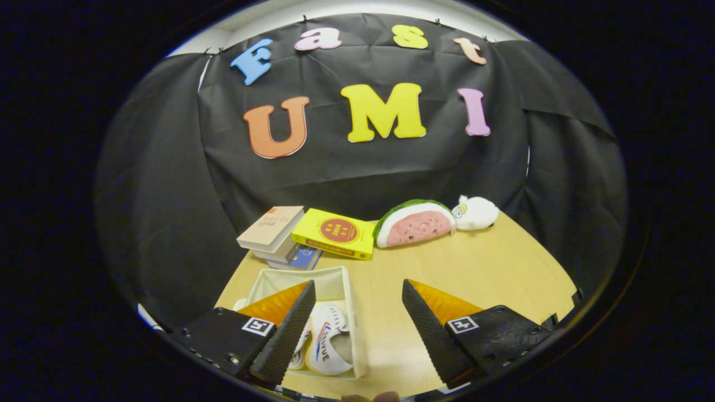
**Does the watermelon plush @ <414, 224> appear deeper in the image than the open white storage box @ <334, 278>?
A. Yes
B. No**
A

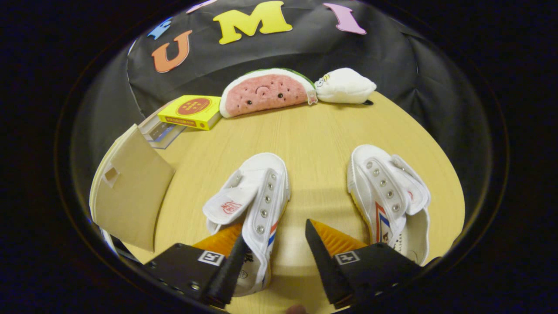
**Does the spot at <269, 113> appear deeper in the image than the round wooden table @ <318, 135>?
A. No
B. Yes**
B

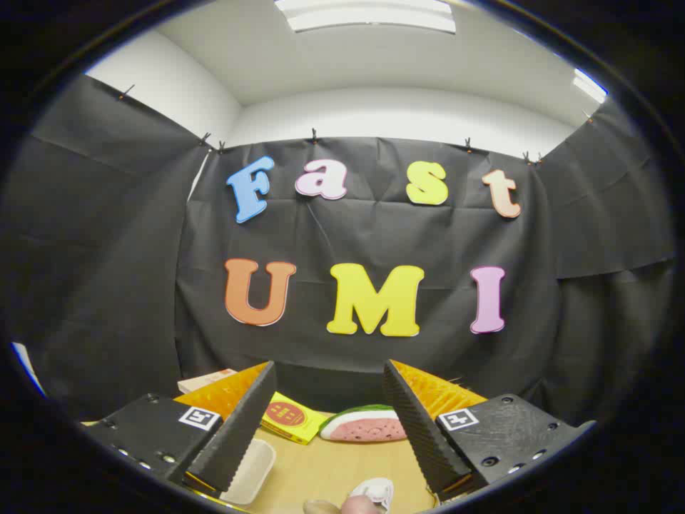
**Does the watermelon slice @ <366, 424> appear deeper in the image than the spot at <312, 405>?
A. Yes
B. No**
B

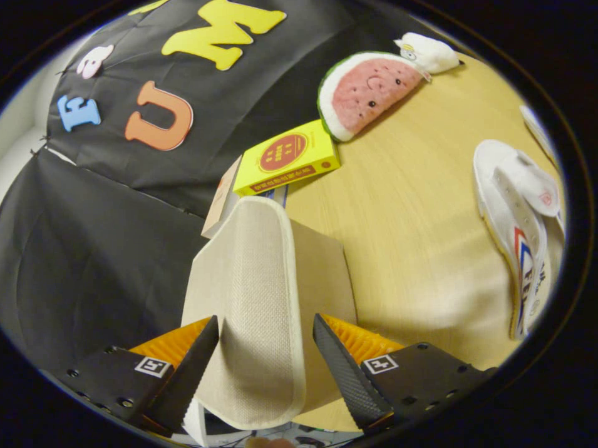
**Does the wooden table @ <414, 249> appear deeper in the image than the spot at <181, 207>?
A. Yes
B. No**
B

